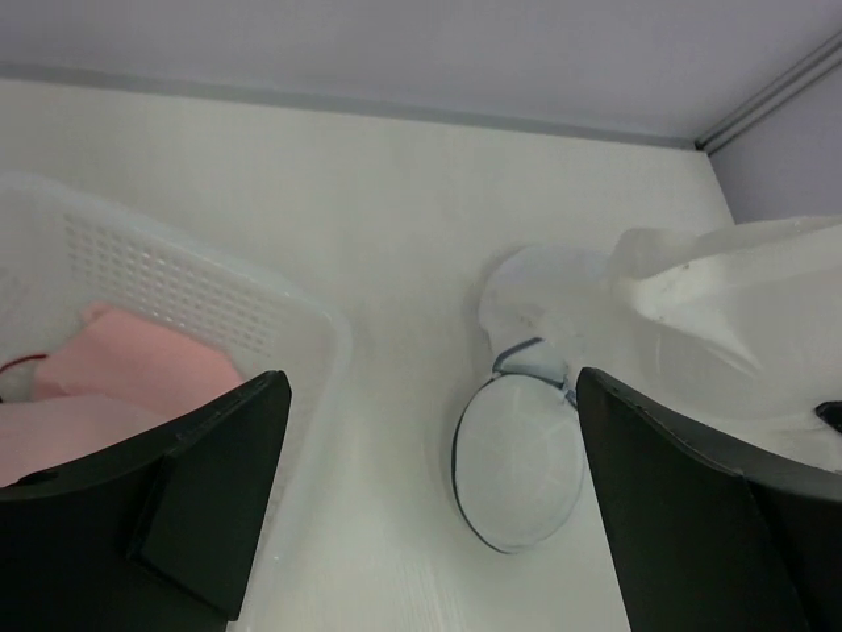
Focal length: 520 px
In order to align with the pink cloth at column 126, row 358, should the arm translate left or right? Use a full sentence. To reach the pink cloth at column 126, row 358, the hand has to go left.
